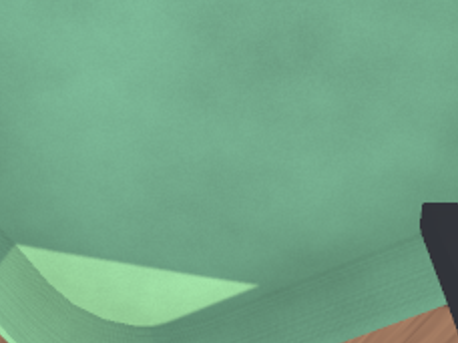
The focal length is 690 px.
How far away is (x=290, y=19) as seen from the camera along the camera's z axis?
0.175 meters

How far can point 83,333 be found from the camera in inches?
8.90

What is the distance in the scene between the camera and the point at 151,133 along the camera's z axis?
19.5 centimetres

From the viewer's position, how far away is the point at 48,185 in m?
0.206

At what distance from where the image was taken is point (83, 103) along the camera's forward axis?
0.623 ft

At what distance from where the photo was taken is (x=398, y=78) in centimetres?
18.5
